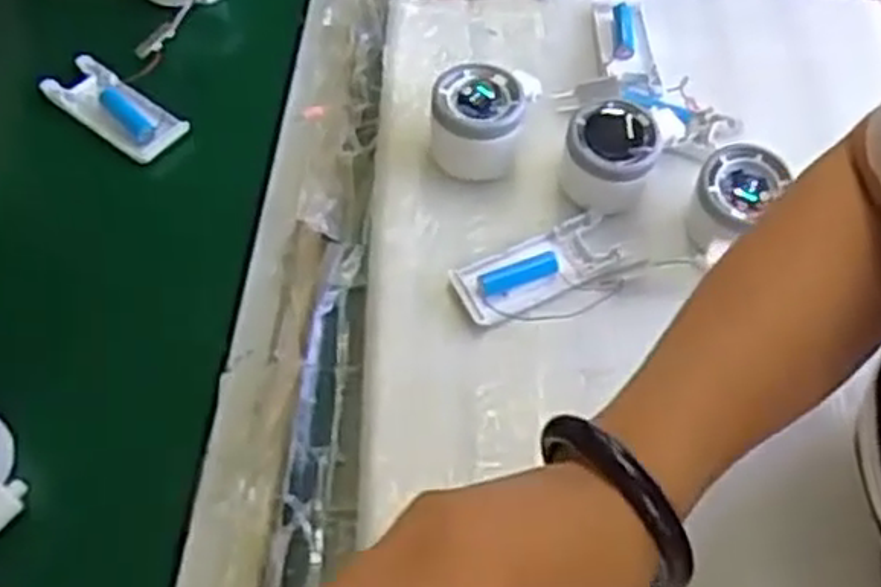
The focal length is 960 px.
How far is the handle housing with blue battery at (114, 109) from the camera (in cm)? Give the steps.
Endpoints: (44, 78), (158, 155)
Real size ≈ 9.3 cm
Apparent size = √((158 − 44)² + (155 − 78)²) = 138 px
Distance from the camera = focal length × real size / apparent size = 960 × 9.3 / 138 = 64.7 cm
